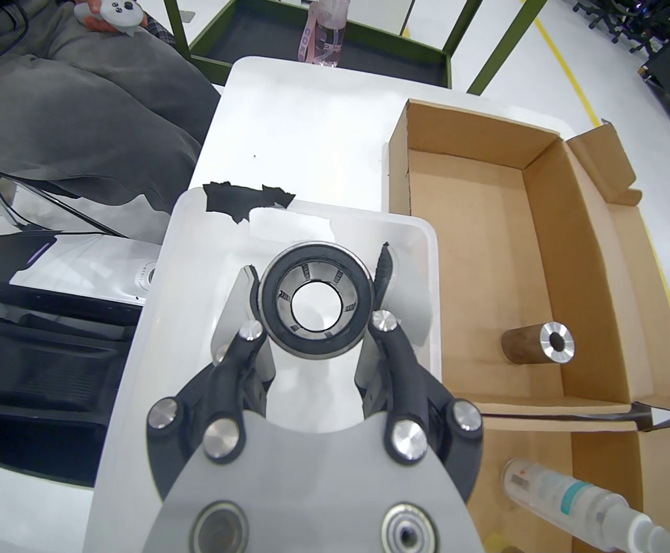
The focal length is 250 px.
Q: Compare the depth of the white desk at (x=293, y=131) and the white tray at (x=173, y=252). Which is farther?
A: The white desk
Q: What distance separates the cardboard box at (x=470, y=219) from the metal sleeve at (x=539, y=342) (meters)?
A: 0.163 meters
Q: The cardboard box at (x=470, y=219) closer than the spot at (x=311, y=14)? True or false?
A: True
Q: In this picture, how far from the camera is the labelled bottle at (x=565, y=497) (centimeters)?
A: 16.1 centimeters
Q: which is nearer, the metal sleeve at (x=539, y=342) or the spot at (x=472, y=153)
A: The metal sleeve at (x=539, y=342)
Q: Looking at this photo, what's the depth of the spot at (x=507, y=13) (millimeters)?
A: 1946 millimeters
